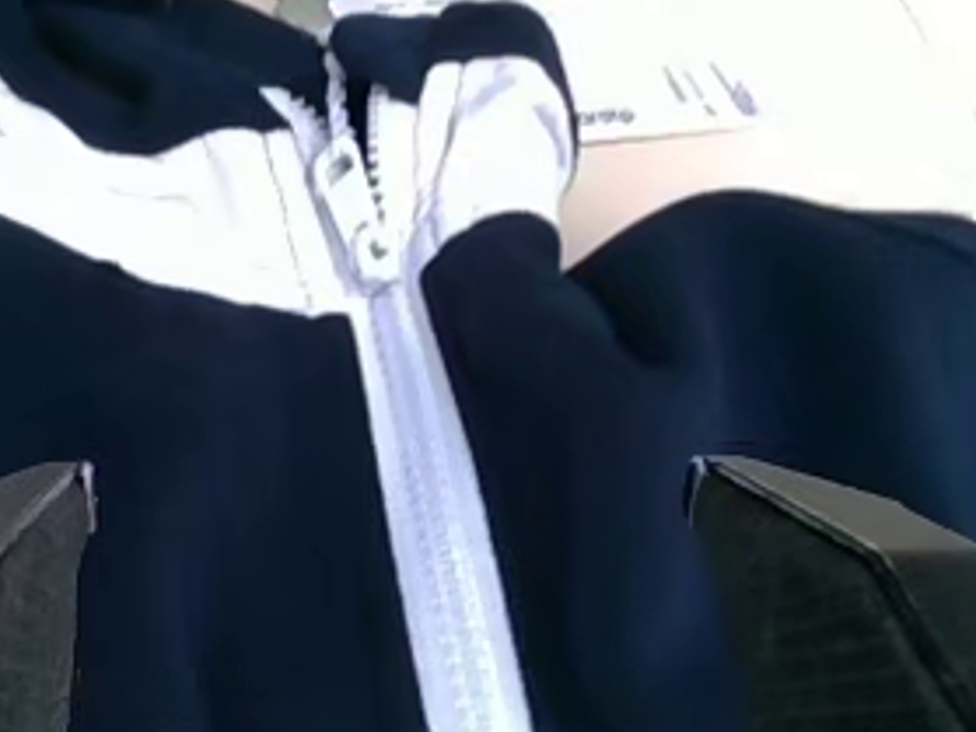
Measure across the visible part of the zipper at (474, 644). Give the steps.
Real size ≈ 1.5 cm
Endpoints: (413, 657), (513, 637)
Size in the image = √((513 - 413)² + (657 - 637)²) = 102 px
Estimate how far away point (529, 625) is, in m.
0.199
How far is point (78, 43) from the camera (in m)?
0.266
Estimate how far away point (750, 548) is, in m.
0.094
